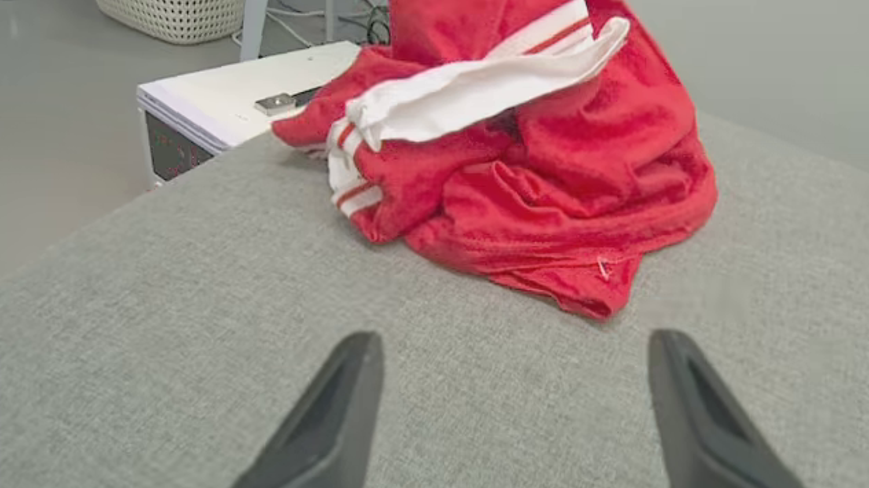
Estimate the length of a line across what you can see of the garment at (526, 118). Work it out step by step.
Real span ≈ 13.9 cm
Edge pixels: (408, 242), (630, 12)
Apparent span = √((630 - 408)² + (242 - 12)²) = 320 px
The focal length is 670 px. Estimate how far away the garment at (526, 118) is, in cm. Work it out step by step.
Depth = focal length · real span / apparent span = 670 · 13.9 / 320 = 29.1 cm
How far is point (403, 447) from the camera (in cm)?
21.9
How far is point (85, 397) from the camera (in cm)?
22.3
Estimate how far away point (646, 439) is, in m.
0.232
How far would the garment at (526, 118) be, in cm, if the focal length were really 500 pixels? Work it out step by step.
Depth = focal length · real span / apparent span = 500 · 13.9 / 320 = 21.7 cm
